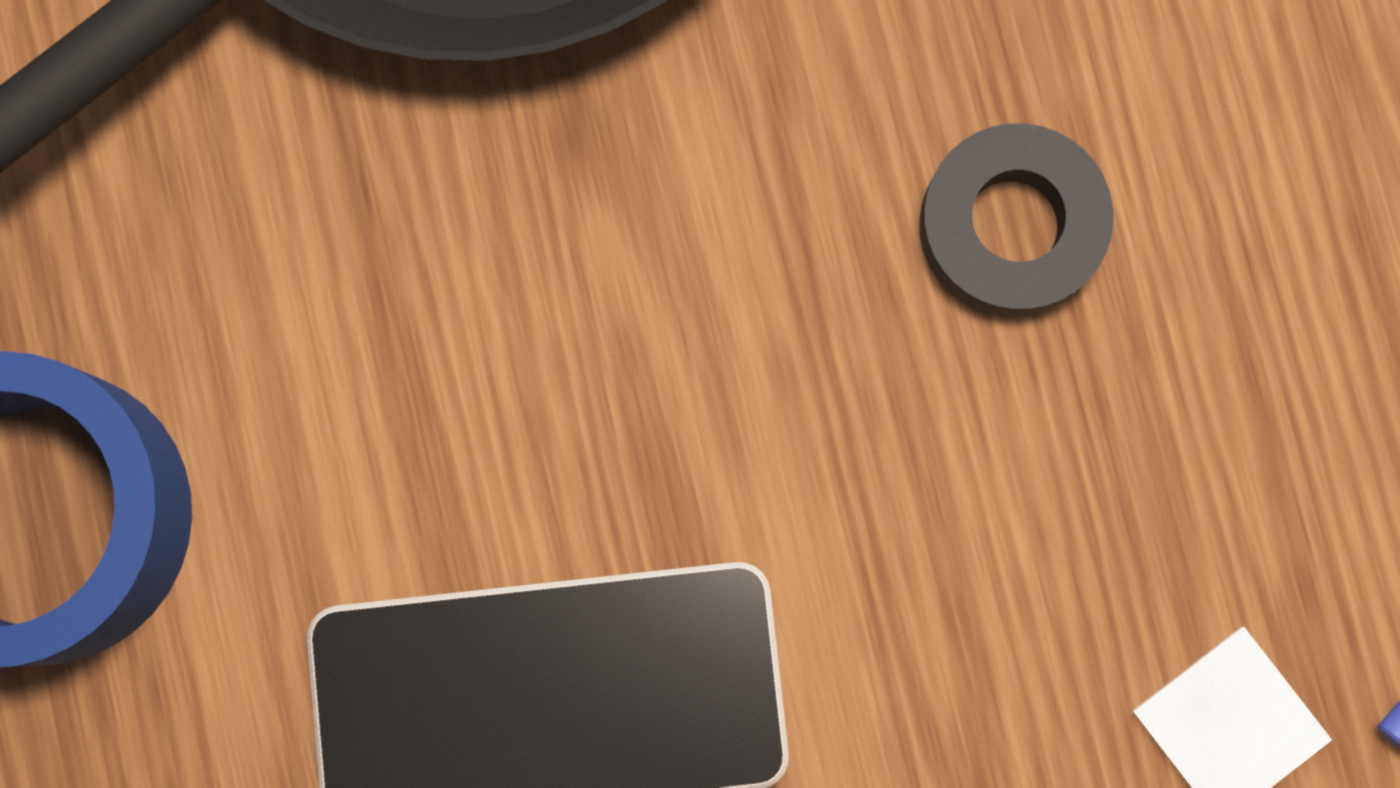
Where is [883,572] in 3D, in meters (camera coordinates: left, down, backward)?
(-0.063, 0.061, -0.710)

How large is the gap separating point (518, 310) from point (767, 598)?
5.21 inches

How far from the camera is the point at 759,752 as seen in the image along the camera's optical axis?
2.282 feet

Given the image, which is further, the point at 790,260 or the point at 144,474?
the point at 790,260

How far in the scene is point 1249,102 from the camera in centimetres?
72.8

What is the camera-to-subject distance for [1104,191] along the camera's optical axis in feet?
2.31

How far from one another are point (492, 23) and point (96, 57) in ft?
0.44

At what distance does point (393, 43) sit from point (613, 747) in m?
0.25

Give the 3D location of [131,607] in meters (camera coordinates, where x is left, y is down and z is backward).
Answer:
(0.187, 0.070, -0.679)

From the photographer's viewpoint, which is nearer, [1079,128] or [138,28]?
[138,28]

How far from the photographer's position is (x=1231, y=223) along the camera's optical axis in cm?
72.3

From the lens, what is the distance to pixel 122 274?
0.72m

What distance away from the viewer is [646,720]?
2.287 ft

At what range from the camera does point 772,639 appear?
0.70 m

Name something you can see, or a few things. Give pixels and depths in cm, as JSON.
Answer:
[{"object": "tile", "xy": [1231, 719], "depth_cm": 70.0}]

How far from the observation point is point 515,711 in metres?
0.70

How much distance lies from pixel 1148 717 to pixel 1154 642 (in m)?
0.03
